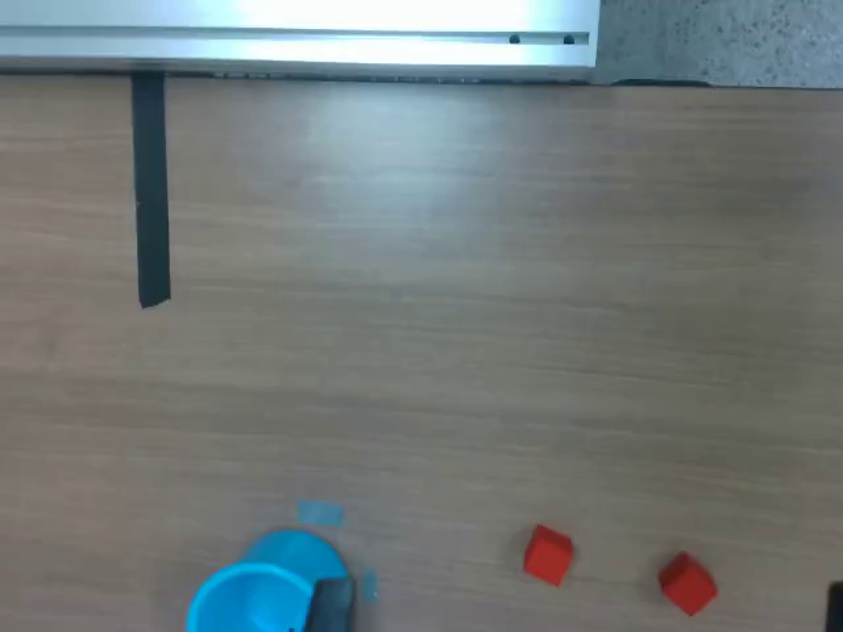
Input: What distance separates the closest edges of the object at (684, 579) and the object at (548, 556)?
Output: 6.0 centimeters
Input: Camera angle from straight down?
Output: 13°
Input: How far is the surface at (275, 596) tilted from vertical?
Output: 88°
